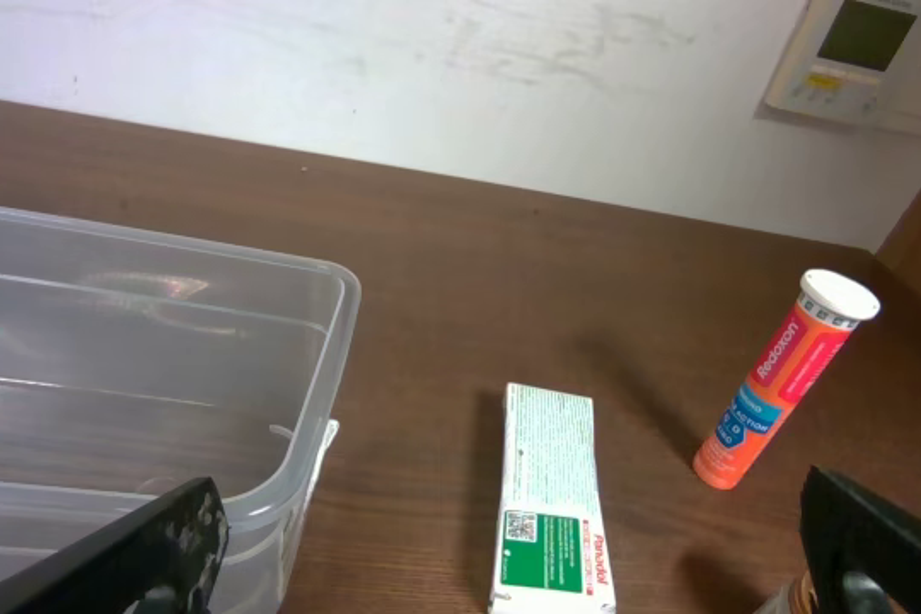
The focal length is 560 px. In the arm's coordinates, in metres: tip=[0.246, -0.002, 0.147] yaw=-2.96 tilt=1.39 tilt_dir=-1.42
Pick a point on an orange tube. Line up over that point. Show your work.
Orange tube: at (787, 379)
Spot straight below the gripper: below the picture
Offset right in the picture ≈ 0.164 m
Offset up in the picture ≈ 0.148 m
Picture right, in the arm's axes = (cos(yaw), sin(yaw)) = (cos(-2.96), sin(-2.96)) = (-0.984, -0.181)
Picture up, in the arm's axes = (-sin(yaw), cos(yaw)) = (0.181, -0.984)
Move = offset right × picture right + offset up × picture up = 0.164 × (-0.984, -0.181) + 0.148 × (0.181, -0.984) = (-0.135, -0.175) m
Target = tip + move = (0.246, -0.002) + (-0.135, -0.175) = (0.111, -0.177) m
Length of the move = √((-0.135)² + (-0.175)²) = 0.221 m
Already lined up (within 0.02 m)? 0.221 ≥ 0.02, so no
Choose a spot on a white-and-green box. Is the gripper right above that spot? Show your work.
White-and-green box: at (550, 500)
Spot straight below the gripper: below the picture
Offset right in the picture ≈ 0.055 m
Offset up in the picture ≈ 0.100 m
Picture right, in the arm's axes = (cos(yaw), sin(yaw)) = (cos(-2.96), sin(-2.96)) = (-0.984, -0.181)
Picture up, in the arm's axes = (-sin(yaw), cos(yaw)) = (0.181, -0.984)
Move = offset right × picture right + offset up × picture up = 0.055 × (-0.984, -0.181) + 0.100 × (0.181, -0.984) = (-0.036, -0.108) m
Target = tip + move = (0.246, -0.002) + (-0.036, -0.108) = (0.210, -0.110) m
Length of the move = √((-0.036)² + (-0.108)²) = 0.114 m
Lined up (within 0.02 m)? 0.114 ≥ 0.02, so no
